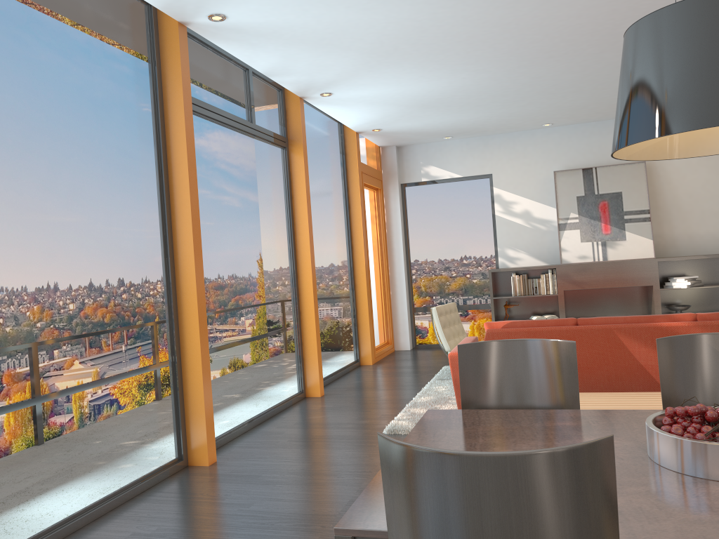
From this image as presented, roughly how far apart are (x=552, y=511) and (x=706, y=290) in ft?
27.4

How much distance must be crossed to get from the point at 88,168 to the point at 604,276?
664cm

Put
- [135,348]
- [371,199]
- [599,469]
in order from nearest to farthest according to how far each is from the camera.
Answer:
[599,469] → [135,348] → [371,199]

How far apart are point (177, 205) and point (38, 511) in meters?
2.12

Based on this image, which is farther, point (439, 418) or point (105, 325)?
point (105, 325)

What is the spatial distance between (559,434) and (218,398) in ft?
11.1

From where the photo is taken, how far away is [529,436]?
2.11 m

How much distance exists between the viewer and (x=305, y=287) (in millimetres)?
6530

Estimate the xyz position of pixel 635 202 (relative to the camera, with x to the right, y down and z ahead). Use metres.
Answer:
(3.75, -0.84, 8.48)

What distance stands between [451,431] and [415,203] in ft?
25.1

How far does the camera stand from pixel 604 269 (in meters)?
8.19

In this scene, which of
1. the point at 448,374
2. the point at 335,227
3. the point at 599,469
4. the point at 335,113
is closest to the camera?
the point at 599,469

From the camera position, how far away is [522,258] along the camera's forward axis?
9.16m

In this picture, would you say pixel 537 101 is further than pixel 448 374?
Yes

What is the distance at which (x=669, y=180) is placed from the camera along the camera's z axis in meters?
8.57

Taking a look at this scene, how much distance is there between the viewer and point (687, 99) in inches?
61.3

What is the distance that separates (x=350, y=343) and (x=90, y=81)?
5.12 metres

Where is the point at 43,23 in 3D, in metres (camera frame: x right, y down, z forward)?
(-1.75, -1.33, 3.45)

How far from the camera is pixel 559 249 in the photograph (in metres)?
9.01

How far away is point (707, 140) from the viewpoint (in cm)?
200

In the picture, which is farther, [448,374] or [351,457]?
[448,374]

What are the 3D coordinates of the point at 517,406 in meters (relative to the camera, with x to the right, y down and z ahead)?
(0.67, 0.60, 2.63)

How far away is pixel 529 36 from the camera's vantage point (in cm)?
519
